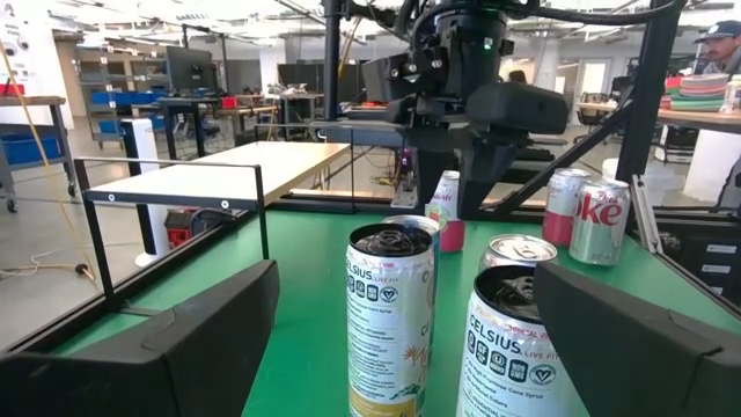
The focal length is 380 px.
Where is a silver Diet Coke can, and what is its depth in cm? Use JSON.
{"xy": [603, 209], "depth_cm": 54.0}
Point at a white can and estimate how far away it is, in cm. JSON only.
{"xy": [389, 249], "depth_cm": 22.6}
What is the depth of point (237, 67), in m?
4.474
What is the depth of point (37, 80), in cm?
374.4
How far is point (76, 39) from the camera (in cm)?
419.3
